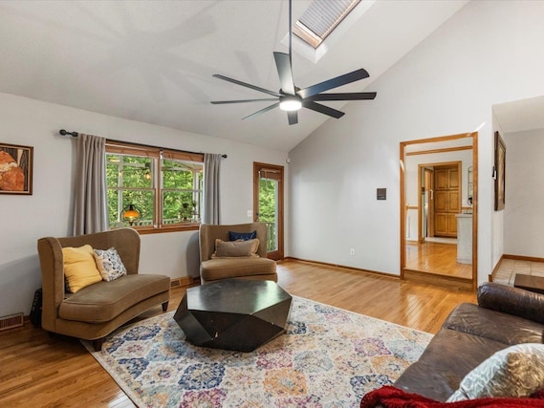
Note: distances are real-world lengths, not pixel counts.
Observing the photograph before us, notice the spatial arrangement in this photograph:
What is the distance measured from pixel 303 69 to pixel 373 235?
120 inches

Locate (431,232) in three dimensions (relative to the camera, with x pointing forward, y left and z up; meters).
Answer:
(9.03, -5.00, -0.90)

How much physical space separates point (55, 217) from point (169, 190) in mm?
1560

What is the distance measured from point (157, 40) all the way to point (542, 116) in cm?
579

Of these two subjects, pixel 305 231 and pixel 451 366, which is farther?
pixel 305 231

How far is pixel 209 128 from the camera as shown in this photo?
4.73m

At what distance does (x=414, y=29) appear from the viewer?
422cm

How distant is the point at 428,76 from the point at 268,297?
4.21 metres

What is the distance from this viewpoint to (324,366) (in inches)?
89.2

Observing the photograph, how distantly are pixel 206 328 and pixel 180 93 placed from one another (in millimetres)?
3000

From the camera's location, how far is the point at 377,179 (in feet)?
16.7

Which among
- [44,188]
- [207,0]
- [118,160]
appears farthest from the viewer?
[118,160]

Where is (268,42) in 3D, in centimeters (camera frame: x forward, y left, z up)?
(344, 5, 196)

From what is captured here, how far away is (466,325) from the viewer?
6.54ft

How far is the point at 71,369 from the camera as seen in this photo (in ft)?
7.27

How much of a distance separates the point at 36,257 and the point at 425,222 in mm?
9378

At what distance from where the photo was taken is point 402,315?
3.29 m

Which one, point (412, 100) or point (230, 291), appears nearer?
point (230, 291)

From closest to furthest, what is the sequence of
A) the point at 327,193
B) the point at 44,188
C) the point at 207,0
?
the point at 207,0, the point at 44,188, the point at 327,193

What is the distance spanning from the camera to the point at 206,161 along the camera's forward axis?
4.81 m

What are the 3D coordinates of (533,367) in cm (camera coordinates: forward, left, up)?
(87, -78, -49)

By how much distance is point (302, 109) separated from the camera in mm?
5096

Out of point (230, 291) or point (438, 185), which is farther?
point (438, 185)
